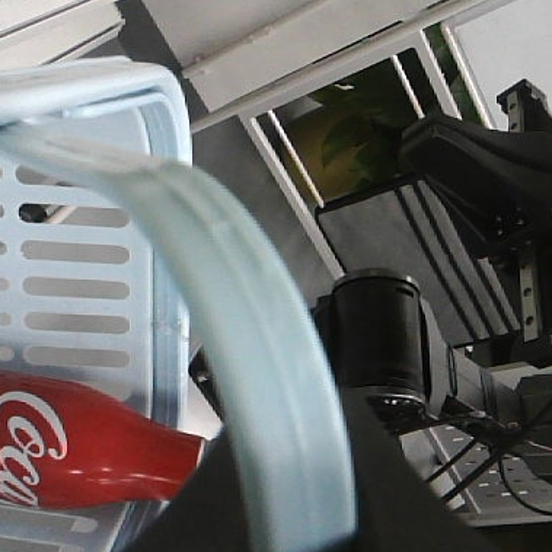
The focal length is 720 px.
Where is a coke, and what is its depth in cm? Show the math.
Position in the image: (6, 436)
Opposite edges: (6, 501), (28, 376)
Size in the image = √((28 - 6)² + (501 - 376)²) = 127 px
Real size ≈ 5.3 cm
Distance from the camera = focal length · real size / size in the image = 720 · 5.3 / 127 = 30.0 cm
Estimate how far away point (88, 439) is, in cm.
27.9
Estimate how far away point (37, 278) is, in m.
0.33
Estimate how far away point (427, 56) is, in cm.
118.4
